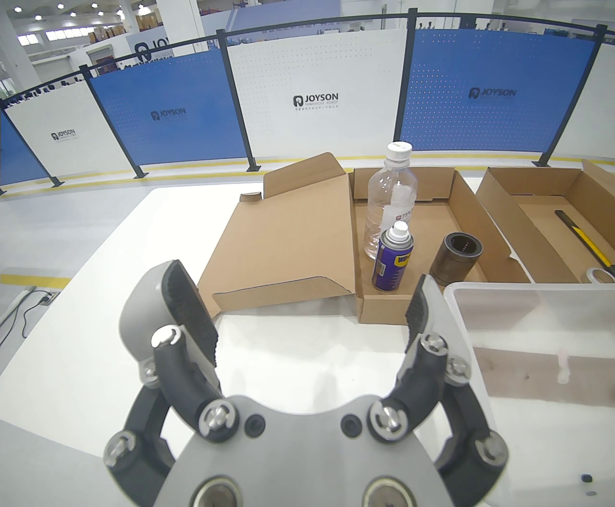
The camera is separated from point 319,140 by 230 centimeters.
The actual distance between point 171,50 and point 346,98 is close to 165 centimeters.
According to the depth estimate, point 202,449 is 6 centimeters from the camera.
